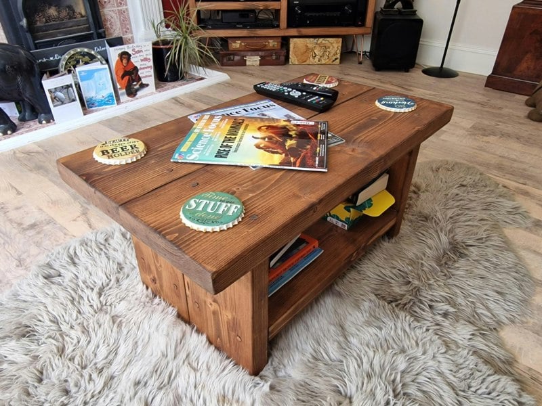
[request] For my depth test, please say which of the green bottle cap coaster near 212,211 and the vintage suitcase near 252,57 is the farther object.
[reply] Probably the vintage suitcase.
[request] depth from camera for the black remote control near 294,96
[centimetres]
[reply] Roughly 131 centimetres from the viewpoint.
[request] How far does the camera sit from the cardboard box near 356,212? [centimetres]
[reply] 131 centimetres or so.
